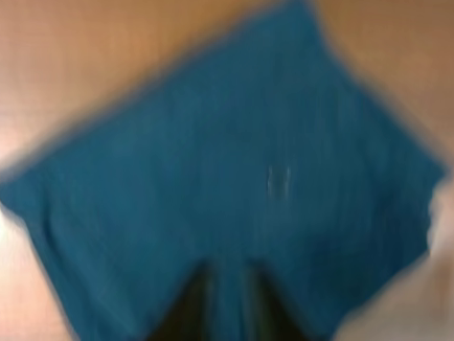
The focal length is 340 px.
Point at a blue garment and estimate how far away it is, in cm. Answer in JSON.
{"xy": [253, 166], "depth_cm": 29.1}
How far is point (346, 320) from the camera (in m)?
0.275
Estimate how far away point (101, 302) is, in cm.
24.9
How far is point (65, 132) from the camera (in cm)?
27.2
